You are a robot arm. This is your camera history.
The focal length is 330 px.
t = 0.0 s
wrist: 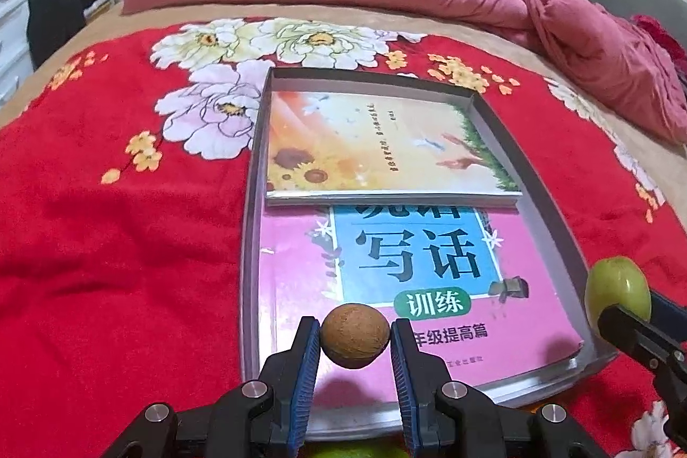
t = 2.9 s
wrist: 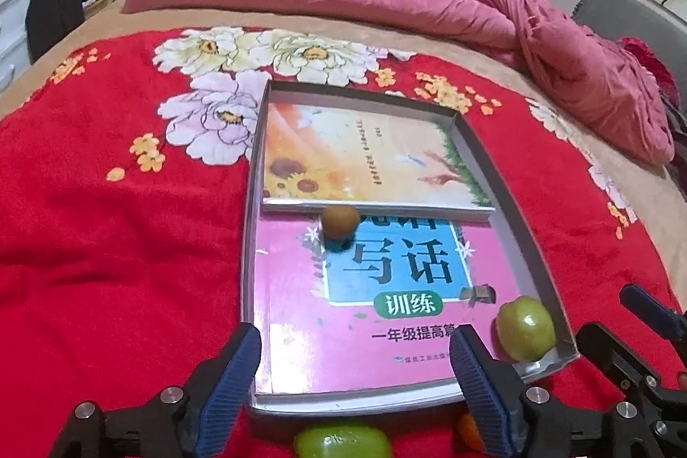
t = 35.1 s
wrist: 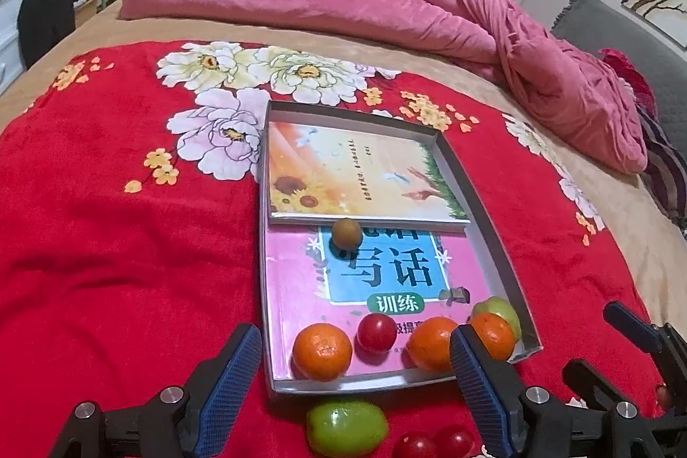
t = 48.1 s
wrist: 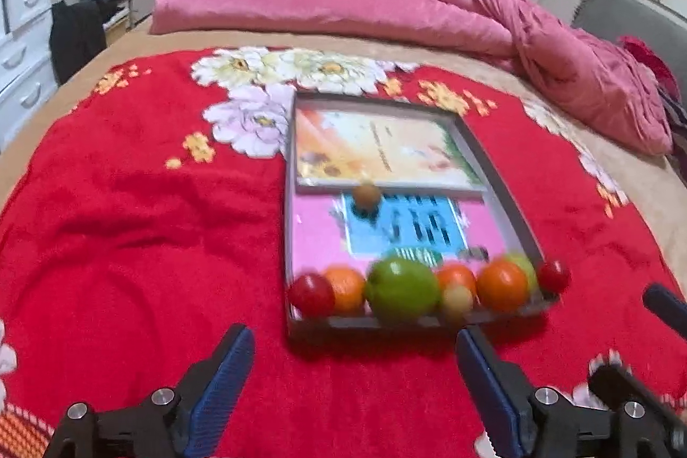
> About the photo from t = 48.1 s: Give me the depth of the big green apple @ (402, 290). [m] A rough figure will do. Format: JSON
{"result_m": 0.19}
